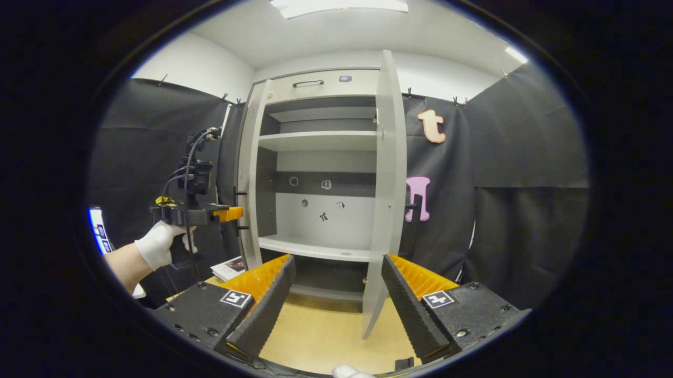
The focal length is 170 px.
The distance from the camera to the booklet near <229, 268> exceeds that to the grey shoe cabinet near <315, 84> by 15.1 centimetres.
The vector from the grey shoe cabinet near <315, 84> to the booklet near <229, 268> has a length of 100.2 centimetres.
The distance between the lens and the surface at <435, 190> is 94.6 centimetres.
The camera is separated from the surface at <407, 141> by 97.2 centimetres.
Weighing the surface at <333, 294> against the surface at <335, 171> for camera distance, the nearer is the surface at <333, 294>.
Of the surface at <312, 163> and the surface at <385, 127>, the one sitting further away is the surface at <312, 163>.
The camera is separated from the surface at <349, 221> by 83.1 centimetres.
